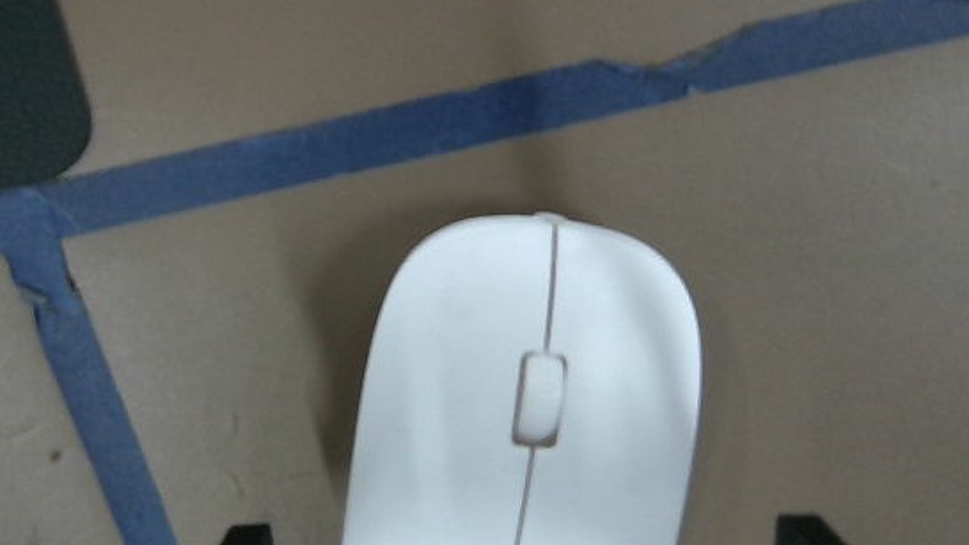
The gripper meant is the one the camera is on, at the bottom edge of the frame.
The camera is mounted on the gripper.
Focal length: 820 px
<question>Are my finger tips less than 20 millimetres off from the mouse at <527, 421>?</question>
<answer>no</answer>
